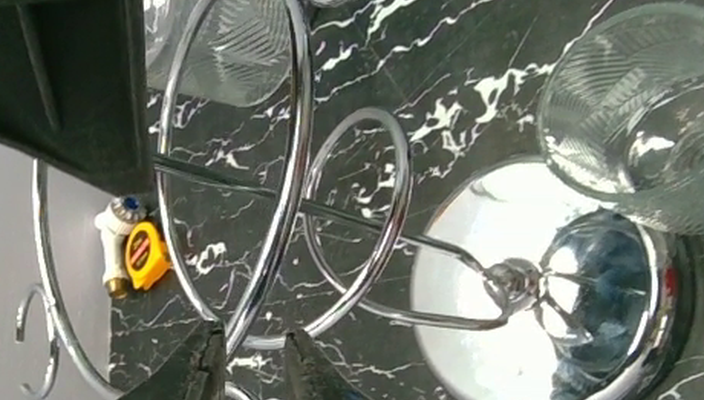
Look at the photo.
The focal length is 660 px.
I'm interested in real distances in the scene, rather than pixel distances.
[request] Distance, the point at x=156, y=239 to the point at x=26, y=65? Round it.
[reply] 48 centimetres
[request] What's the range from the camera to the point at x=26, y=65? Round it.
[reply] 15 centimetres
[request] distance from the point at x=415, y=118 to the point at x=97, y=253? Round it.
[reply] 41 centimetres
